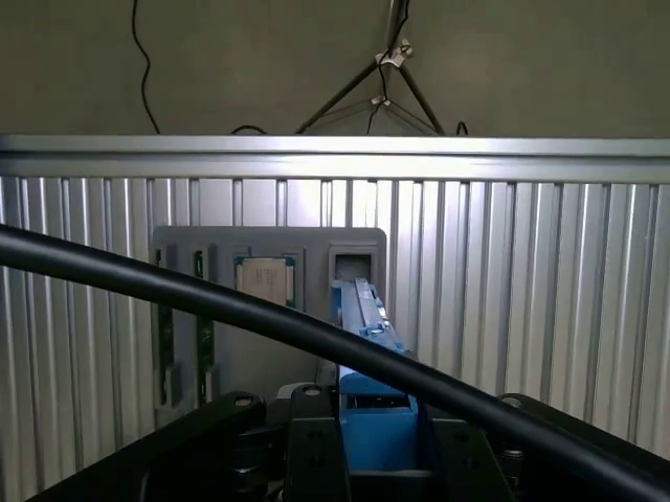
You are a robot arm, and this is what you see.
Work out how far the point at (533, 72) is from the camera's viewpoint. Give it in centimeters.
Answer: 117
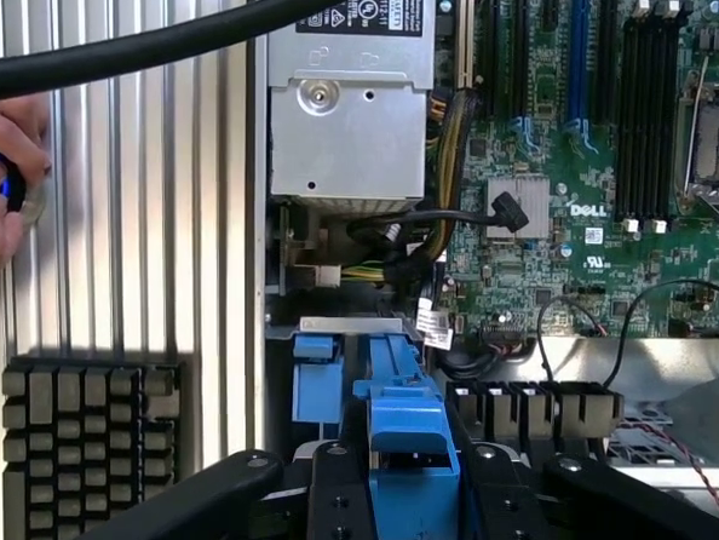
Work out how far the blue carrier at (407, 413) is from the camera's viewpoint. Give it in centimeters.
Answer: 11
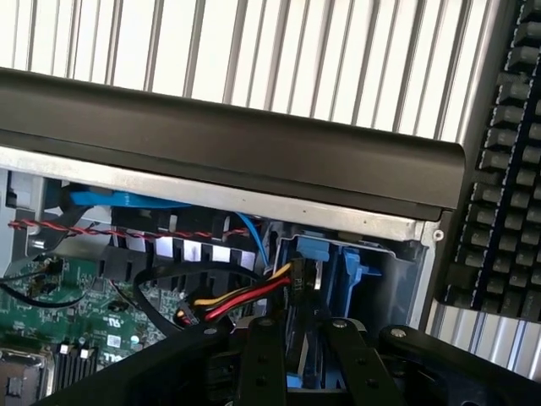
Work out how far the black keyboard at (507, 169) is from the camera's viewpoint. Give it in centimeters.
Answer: 28
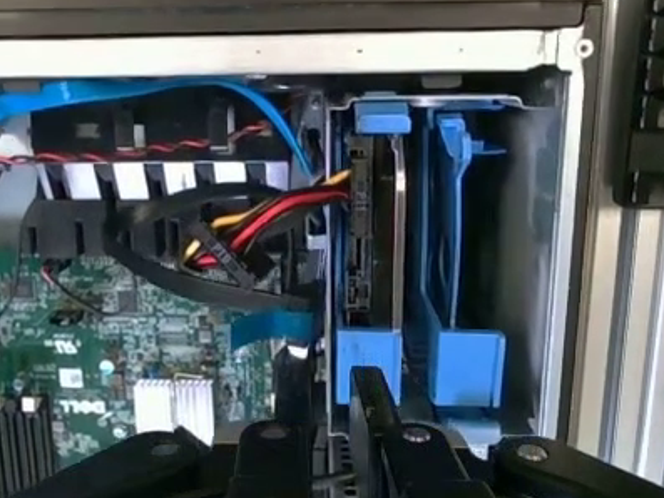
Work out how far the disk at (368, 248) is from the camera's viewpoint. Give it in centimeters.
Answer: 22
